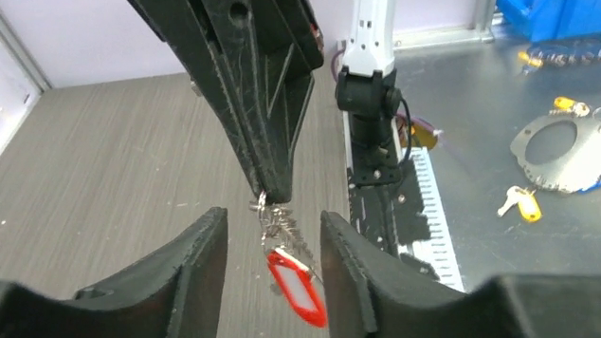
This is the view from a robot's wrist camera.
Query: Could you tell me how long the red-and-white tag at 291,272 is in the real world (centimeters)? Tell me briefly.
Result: Looks like 4.2 centimeters.
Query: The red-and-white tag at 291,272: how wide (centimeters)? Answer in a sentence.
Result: That'd be about 1.4 centimeters.
